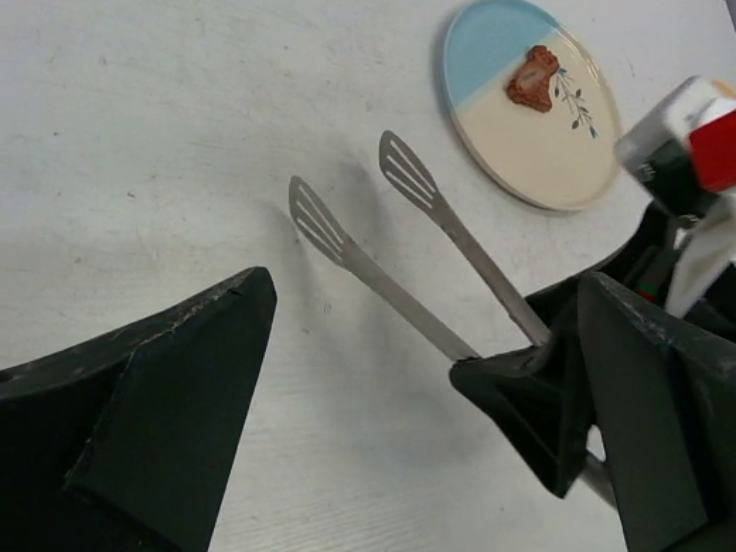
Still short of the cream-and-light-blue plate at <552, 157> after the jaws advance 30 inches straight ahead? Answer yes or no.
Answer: No
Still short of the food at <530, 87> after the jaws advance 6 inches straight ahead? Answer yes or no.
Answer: Yes
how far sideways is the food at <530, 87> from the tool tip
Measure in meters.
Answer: My estimate is 0.079 meters right.
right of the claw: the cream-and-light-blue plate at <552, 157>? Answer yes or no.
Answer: Yes
